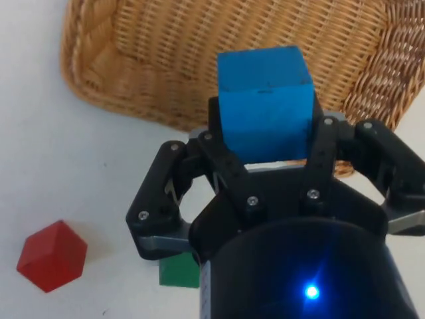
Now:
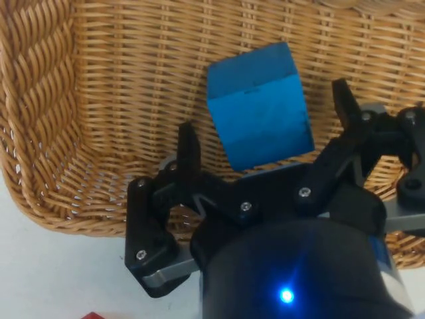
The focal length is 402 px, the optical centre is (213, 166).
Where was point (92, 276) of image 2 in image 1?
[73, 178]
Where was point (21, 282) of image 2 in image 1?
[2, 177]
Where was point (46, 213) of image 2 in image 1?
[83, 83]
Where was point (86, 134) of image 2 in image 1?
[116, 32]
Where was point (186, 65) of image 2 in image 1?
out of view
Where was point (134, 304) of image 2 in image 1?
[103, 213]
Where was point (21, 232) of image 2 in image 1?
[21, 122]
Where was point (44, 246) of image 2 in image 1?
[38, 140]
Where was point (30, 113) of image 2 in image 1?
out of view
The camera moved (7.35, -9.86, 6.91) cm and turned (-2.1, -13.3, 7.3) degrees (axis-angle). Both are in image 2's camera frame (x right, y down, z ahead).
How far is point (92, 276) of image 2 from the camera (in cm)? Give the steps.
In image 1: (73, 178)
Lens distortion: small
Corrected for the turn = (73, 178) rotated by (2.1, 13.3, -7.3) degrees = (173, 174)
Parallax in y = 174 - 276 = -102 px
Pixels from centre = 174 - 166 = 8 px
Depth = (focal length · move down - pixels from centre · move ahead) / parallax = (402 · (-9.86) - 8 · 6.91) / (-102) = (-3963.72 - 55.28) / (-102) = -4019 / (-102) = 39.4 cm
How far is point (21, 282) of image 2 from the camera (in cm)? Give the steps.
In image 1: (2, 177)
Lens distortion: small
Corrected for the turn = (2, 177) rotated by (2.1, 13.3, -7.3) degrees = (112, 181)
Parallax in y = 181 - 282 = -101 px
Pixels from centre = 181 - 166 = 15 px
Depth = (focal length · move down - pixels from centre · move ahead) / parallax = (402 · (-9.86) - 15 · 6.91) / (-101) = (-3963.72 - 103.65) / (-101) = -4067.37 / (-101) = 40.3 cm
